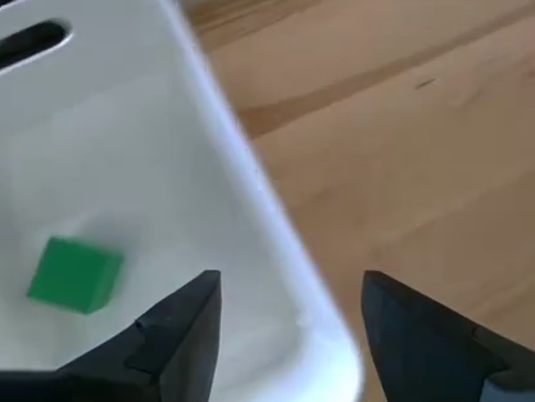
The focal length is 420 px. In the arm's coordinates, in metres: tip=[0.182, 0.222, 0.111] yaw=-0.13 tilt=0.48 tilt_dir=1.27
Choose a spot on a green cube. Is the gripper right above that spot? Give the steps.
Green cube: pixel (75, 274)
Spot straight below the gripper: (259, 280)
Error right in the picture ≈ -0.091 m
Error up in the picture ≈ 0.003 m
Picture right, in the arm's axes = (cos(yaw), sin(yaw)) = (cos(-0.13), sin(-0.13)) = (0.992, -0.130)
Picture up, in the arm's axes = (-sin(yaw), cos(yaw)) = (0.130, 0.992)
Move = error right × picture right + error up × picture up = -0.091 × (0.992, -0.130) + 0.003 × (0.130, 0.992) = (-0.090, 0.015) m
New position = tip + move = (0.182, 0.222) + (-0.090, 0.015) = (0.092, 0.237) m
Length of the move = √((-0.090)² + 0.015²) = 0.091 m
Lined up (within 0.02 m)? 0.091 ≥ 0.02, so no
